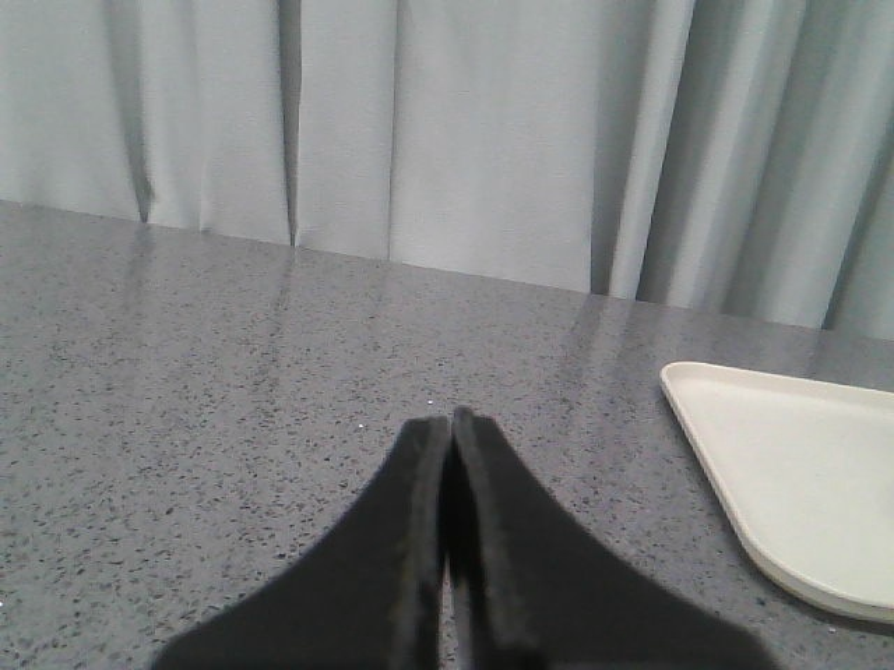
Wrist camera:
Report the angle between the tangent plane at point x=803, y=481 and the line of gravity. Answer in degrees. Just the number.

89

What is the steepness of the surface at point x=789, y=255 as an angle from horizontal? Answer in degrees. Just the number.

90

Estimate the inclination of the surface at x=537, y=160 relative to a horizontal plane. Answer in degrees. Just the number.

88

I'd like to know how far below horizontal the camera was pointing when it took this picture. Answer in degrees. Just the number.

21

